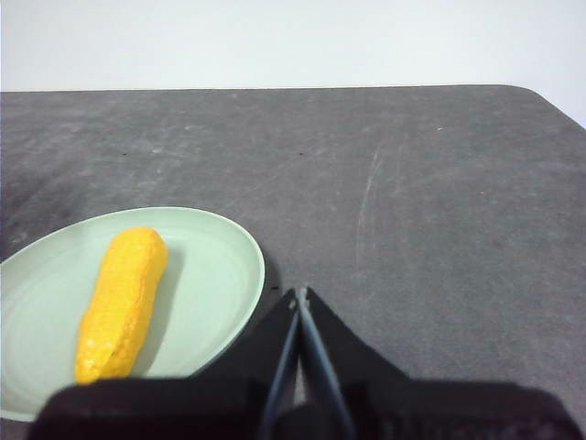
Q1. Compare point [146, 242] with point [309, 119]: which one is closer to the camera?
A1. point [146, 242]

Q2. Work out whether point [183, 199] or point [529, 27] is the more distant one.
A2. point [529, 27]

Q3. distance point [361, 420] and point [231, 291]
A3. 251 mm

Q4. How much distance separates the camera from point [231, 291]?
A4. 304 mm

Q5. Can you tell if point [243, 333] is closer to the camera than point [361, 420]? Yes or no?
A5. no

